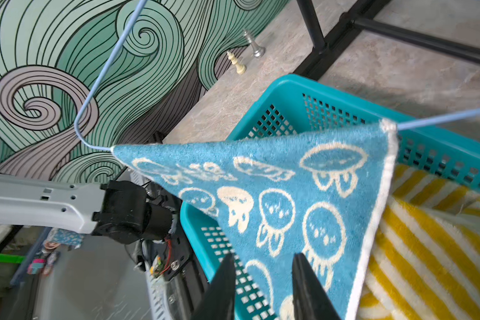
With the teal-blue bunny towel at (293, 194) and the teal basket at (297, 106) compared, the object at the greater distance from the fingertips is the teal basket.
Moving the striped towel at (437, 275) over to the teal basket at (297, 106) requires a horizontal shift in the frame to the left.
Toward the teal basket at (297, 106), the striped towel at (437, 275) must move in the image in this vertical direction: up.
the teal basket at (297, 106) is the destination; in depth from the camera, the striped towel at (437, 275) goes farther
